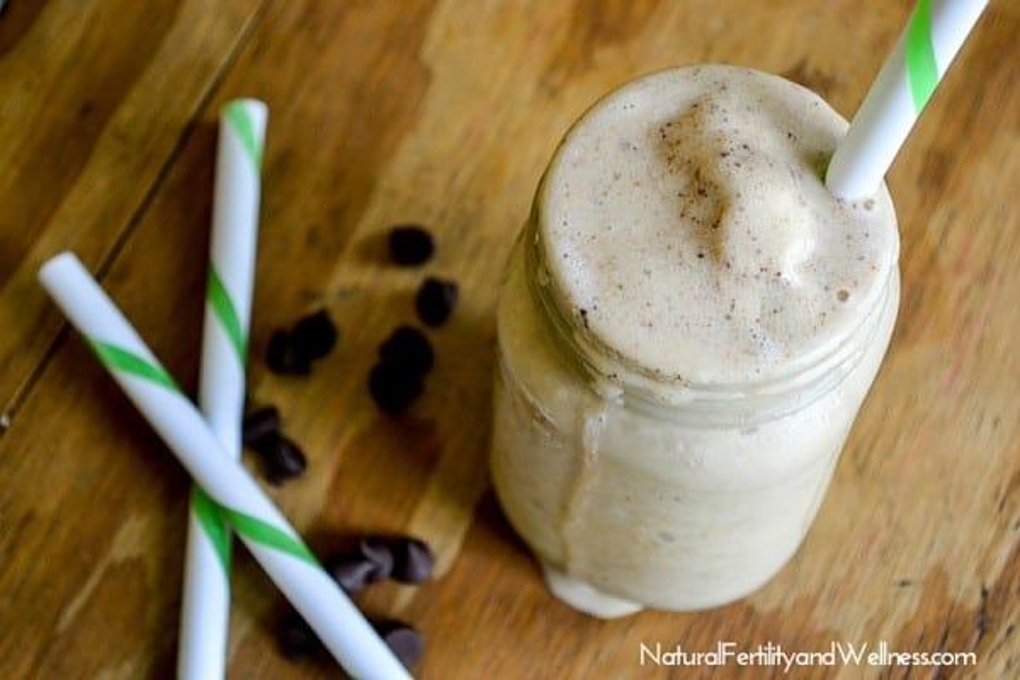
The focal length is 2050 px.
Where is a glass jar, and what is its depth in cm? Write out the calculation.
Position in the image: (658, 429)
Endpoints: (658, 607), (674, 72)
Size in the image = √((674 − 658)² + (607 − 72)²) = 535 px
Physical size ≈ 11.0 cm
Depth = focal length × physical size / size in the image = 2050 × 11.0 / 535 = 42.1 cm
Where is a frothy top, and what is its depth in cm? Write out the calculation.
Position in the image: (709, 230)
Endpoints: (543, 182), (886, 277)
Size in the image = √((886 − 543)² + (277 − 182)²) = 356 px
Physical size ≈ 6.7 cm
Depth = focal length × physical size / size in the image = 2050 × 6.7 / 356 = 38.6 cm
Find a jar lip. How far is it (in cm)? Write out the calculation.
Position in the image: (679, 388)
Endpoints: (549, 334), (842, 378)
Size in the image = √((842 − 549)² + (378 − 334)²) = 296 px
Physical size ≈ 5.6 cm
Depth = focal length × physical size / size in the image = 2050 × 5.6 / 296 = 38.8 cm
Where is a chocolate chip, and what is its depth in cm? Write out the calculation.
Position in the image: (362, 563)
Endpoints: (334, 577), (391, 549)
Size in the image = √((391 − 334)² + (577 − 549)²) = 64 px
Physical size ≈ 1.5 cm
Depth = focal length × physical size / size in the image = 2050 × 1.5 / 64 = 48.0 cm
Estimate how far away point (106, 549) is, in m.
0.502
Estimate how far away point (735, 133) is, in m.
0.392
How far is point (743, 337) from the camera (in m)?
0.380
